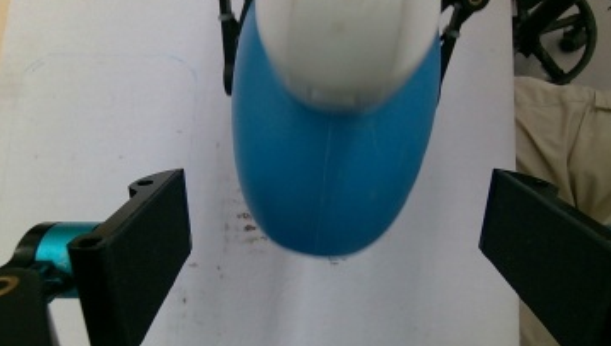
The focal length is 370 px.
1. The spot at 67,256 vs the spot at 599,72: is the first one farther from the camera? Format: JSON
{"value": false}
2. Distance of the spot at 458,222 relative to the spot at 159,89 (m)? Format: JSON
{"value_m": 0.307}
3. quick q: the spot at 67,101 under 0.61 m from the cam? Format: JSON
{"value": true}
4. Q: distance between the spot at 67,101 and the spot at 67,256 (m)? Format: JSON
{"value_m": 0.351}
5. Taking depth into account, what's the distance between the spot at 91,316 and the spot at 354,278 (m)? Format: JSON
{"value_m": 0.277}
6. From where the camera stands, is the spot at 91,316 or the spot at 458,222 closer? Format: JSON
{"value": "spot at 91,316"}
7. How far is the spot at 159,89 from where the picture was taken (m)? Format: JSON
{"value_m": 0.358}
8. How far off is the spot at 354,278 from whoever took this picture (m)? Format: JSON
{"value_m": 0.326}
